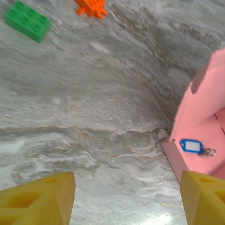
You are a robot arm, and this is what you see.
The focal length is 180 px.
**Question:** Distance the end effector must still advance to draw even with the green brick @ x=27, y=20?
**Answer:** Close to 0.20 meters.

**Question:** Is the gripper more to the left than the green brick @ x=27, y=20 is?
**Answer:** nope

